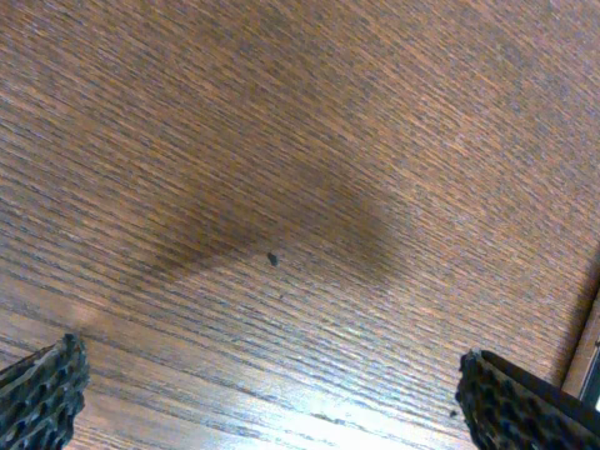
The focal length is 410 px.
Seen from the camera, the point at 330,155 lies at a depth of 4 in.
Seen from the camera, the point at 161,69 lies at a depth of 4 in.
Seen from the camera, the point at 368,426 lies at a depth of 5 in.
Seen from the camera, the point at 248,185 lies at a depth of 4 in.
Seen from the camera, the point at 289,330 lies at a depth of 4 in.
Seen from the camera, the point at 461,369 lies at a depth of 5 in.
